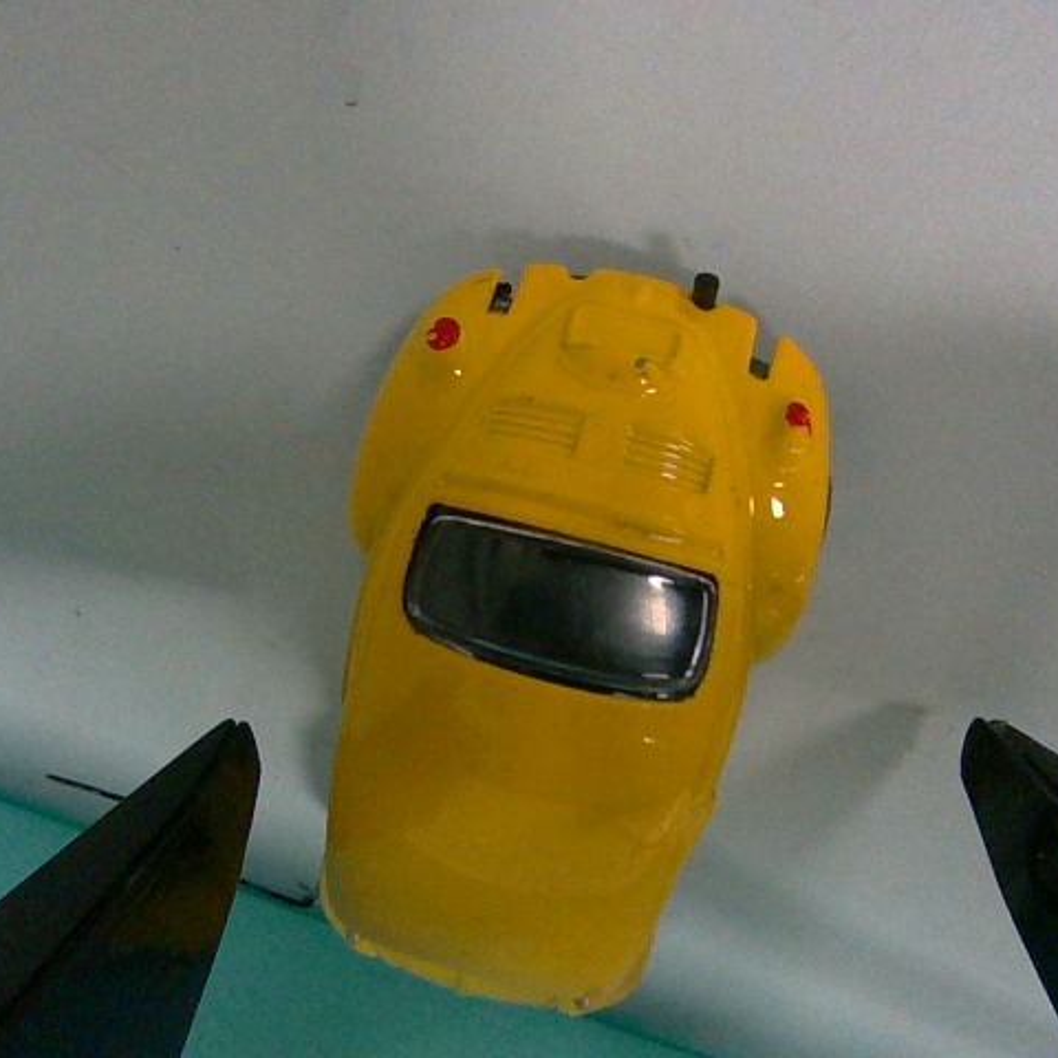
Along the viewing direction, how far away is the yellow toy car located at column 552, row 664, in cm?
Roughly 7.5 cm.
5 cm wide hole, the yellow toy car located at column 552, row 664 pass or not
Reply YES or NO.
YES
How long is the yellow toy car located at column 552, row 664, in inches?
around 2.9 in
